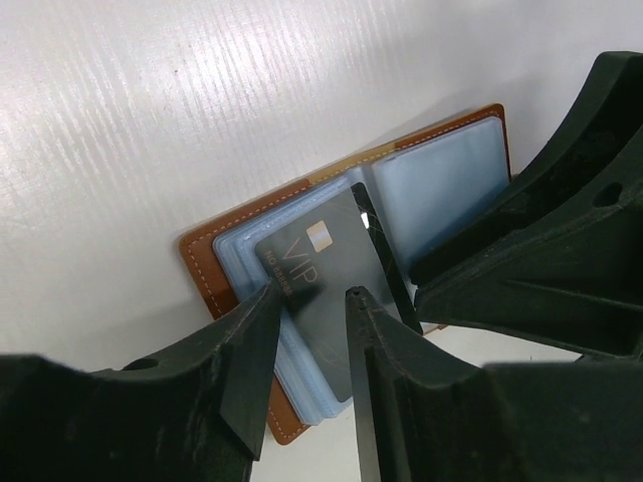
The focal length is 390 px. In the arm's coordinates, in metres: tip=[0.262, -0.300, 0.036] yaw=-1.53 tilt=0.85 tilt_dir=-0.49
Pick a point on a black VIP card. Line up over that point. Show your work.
Black VIP card: pixel (334, 250)
Where the gripper would land: (296, 289)
Gap right in the picture ≈ 0.017 m
Gap up in the picture ≈ 0.014 m
Picture right, in the arm's axes = (cos(yaw), sin(yaw)) = (cos(-1.53), sin(-1.53)) = (0.041, -0.999)
Picture up, in the arm's axes = (-sin(yaw), cos(yaw)) = (0.999, 0.041)
Move = gap right × picture right + gap up × picture up = 0.017 × (0.041, -0.999) + 0.014 × (0.999, 0.041) = (0.015, -0.016) m
New position = tip + move = (0.262, -0.300) + (0.015, -0.016) = (0.277, -0.316) m
Distance to move = √(0.015² + (-0.016)²) = 0.022 m
Lined up already (within 0.02 m)? 0.022 ≥ 0.02, so no
